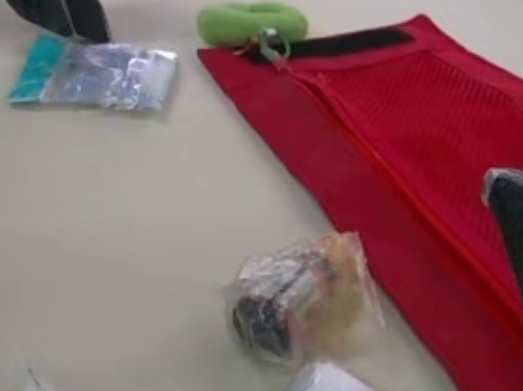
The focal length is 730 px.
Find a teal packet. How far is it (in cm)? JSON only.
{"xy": [119, 78], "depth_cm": 45.2}
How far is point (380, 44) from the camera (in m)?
0.495
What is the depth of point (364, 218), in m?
0.353
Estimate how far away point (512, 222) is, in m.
0.097
